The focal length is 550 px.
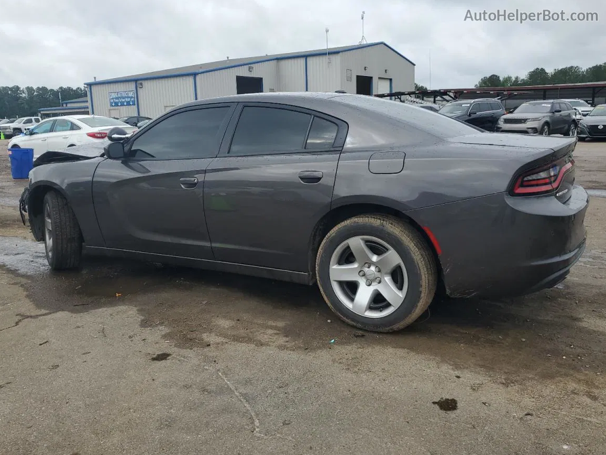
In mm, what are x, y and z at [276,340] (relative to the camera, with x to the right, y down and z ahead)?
(-166, 718, 3469)

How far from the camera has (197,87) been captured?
3322 centimetres

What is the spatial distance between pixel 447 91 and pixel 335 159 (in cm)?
3220

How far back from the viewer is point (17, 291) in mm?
4589

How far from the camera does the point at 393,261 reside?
3400 mm

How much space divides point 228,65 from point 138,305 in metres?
36.7

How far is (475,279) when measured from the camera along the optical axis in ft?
10.6

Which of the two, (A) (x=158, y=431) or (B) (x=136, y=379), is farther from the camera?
(B) (x=136, y=379)

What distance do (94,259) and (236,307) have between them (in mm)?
2341

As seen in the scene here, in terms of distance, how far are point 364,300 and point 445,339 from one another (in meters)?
0.56

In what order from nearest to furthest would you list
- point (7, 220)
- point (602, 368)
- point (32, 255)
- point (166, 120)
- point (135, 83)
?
point (602, 368) → point (166, 120) → point (32, 255) → point (7, 220) → point (135, 83)

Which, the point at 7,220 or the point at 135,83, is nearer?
the point at 7,220

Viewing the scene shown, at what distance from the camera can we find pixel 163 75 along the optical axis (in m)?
35.2

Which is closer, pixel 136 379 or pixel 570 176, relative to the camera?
pixel 136 379

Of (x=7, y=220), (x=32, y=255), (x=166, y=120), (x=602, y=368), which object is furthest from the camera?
(x=7, y=220)

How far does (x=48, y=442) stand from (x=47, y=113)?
8128cm

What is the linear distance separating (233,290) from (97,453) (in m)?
2.21

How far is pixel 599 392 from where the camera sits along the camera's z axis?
274cm

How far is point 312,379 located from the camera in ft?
9.66

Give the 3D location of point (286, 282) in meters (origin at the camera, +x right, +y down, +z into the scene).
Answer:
(-0.14, 0.48, 4.72)

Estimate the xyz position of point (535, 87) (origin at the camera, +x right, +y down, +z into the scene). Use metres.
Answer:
(15.58, -9.35, 36.77)

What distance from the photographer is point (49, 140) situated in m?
14.7

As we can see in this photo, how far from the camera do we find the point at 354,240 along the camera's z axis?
11.4 ft
